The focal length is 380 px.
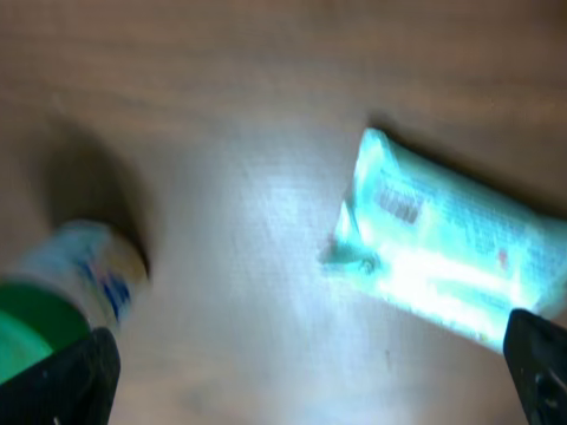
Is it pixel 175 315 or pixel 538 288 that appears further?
pixel 175 315

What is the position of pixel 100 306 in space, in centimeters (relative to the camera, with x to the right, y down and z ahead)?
(-9.8, 5.0, 21.0)

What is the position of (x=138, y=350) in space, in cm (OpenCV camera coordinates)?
(-11.0, 10.5, 29.8)

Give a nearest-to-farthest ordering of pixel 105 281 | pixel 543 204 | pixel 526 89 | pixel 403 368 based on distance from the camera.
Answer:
pixel 526 89 → pixel 543 204 → pixel 105 281 → pixel 403 368

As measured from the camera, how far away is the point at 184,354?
0.29 meters

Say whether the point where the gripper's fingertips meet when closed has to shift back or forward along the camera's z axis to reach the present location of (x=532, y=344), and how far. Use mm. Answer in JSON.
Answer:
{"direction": "back", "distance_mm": 18}

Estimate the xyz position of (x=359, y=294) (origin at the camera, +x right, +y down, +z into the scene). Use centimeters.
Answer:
(4.8, 5.1, 23.8)

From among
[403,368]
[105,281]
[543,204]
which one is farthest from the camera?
[403,368]

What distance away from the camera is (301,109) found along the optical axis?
19.4 cm

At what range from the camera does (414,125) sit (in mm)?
187

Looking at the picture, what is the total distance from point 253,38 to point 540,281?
18.7cm

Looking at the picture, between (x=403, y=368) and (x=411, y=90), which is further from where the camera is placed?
(x=403, y=368)

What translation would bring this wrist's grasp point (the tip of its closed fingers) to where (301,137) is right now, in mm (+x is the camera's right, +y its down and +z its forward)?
(6, -74, 106)

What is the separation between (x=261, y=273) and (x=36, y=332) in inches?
4.72

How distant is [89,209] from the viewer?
0.25 m

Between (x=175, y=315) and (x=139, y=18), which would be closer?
(x=139, y=18)

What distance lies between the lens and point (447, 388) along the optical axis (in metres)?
0.26

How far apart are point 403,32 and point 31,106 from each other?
0.20 meters

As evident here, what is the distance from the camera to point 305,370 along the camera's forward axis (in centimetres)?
27.6

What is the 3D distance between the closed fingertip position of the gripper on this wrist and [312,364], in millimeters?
193

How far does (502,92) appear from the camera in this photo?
0.17 m

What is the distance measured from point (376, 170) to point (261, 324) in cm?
13.7

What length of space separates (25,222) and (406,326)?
260 millimetres

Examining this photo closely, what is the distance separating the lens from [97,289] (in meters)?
0.21

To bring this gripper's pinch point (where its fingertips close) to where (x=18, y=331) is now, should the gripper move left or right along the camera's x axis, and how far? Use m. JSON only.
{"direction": "left", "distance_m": 0.125}

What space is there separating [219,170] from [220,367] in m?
0.16

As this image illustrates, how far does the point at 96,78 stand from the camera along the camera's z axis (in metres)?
0.21
